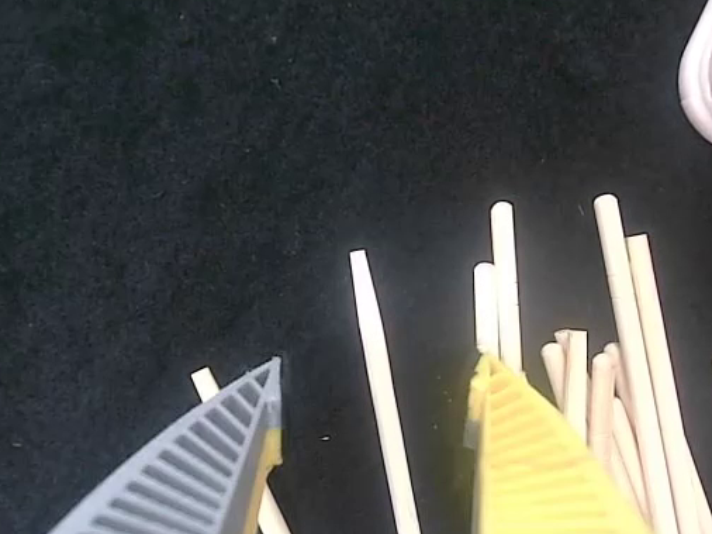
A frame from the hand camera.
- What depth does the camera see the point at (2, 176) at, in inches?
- 6.0 inches or so.
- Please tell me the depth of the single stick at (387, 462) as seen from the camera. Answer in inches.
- Roughly 6.3 inches from the viewpoint.
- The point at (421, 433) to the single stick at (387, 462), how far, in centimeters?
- It comes to 1.1 centimeters.
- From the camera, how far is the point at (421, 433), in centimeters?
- I'd say 16.3 centimeters.
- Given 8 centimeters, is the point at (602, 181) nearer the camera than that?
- No.
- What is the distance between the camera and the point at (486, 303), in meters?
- Its depth is about 0.166 meters.
